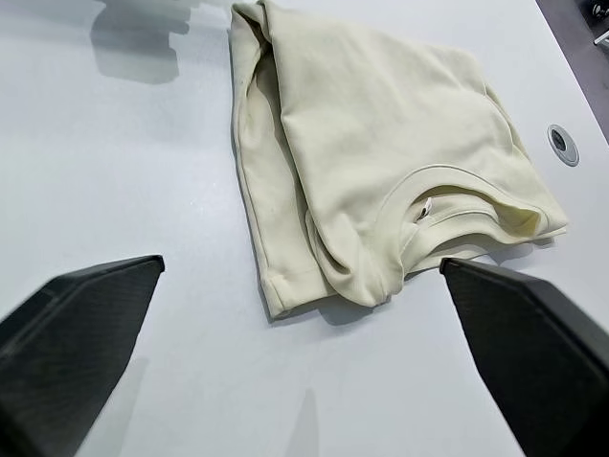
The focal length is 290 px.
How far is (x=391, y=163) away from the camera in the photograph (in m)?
0.214

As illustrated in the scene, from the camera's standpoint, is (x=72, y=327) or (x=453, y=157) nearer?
(x=72, y=327)

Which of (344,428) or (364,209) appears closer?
(344,428)

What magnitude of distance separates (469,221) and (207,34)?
233 mm

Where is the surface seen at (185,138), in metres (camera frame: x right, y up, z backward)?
(-0.071, 0.053, -0.176)

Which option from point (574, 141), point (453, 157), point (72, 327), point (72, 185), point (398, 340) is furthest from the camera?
point (574, 141)

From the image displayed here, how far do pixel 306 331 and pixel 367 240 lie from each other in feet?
0.224

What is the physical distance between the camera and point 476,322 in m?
0.079

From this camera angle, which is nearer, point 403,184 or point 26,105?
point 26,105

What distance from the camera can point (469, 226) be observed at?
0.222 metres

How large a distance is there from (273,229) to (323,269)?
0.038 metres

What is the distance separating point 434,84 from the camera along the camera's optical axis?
0.890ft

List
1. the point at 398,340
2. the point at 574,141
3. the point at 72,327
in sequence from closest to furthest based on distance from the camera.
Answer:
the point at 72,327 → the point at 398,340 → the point at 574,141

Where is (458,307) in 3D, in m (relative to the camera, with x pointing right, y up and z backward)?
(0.048, -0.024, -0.089)

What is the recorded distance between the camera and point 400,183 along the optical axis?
21.0 cm

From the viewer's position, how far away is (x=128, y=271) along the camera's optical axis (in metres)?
0.081

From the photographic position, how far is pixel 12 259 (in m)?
0.125

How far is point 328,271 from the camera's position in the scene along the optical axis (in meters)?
0.169

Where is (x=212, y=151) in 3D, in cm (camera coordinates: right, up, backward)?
(-5.6, 4.6, -18.0)

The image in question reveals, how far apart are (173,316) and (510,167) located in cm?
30.7

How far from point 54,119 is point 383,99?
0.209 metres

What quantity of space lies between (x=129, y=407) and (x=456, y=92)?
1.108ft

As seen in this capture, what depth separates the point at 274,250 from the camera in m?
0.171
